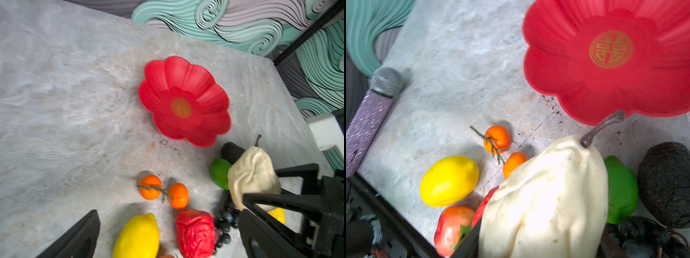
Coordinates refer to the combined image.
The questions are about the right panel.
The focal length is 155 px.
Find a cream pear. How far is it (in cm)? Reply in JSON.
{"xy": [543, 209], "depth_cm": 6.0}
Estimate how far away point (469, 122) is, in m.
0.286
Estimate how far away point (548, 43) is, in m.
0.245
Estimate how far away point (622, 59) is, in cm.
22.7
